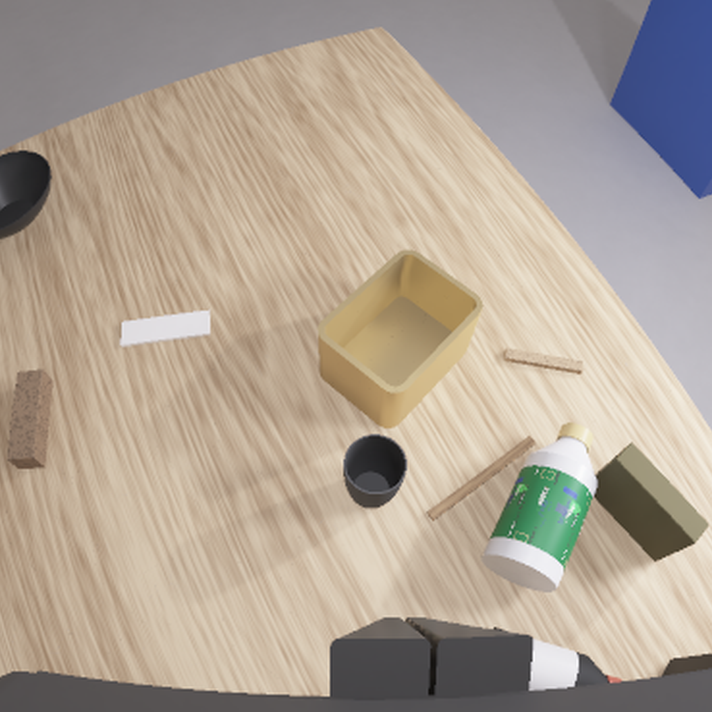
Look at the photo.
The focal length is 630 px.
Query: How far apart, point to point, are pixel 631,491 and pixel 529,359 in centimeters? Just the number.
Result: 16.5
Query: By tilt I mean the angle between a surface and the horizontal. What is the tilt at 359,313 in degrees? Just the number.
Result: 90
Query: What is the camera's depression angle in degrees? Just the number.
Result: 61
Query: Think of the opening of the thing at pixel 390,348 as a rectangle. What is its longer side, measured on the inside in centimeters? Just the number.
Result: 11.3
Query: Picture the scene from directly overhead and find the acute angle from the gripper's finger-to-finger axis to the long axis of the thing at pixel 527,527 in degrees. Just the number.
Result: 62
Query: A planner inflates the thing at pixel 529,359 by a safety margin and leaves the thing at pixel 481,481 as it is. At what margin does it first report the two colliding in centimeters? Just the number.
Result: 7.4
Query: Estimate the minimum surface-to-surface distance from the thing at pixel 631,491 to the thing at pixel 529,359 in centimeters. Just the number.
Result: 9.8
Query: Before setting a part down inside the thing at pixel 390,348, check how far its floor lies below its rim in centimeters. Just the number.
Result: 6.6
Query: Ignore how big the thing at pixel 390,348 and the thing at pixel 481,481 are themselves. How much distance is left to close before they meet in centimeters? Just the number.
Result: 7.7
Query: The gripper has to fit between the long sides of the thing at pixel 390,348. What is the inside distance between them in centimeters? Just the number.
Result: 8.0
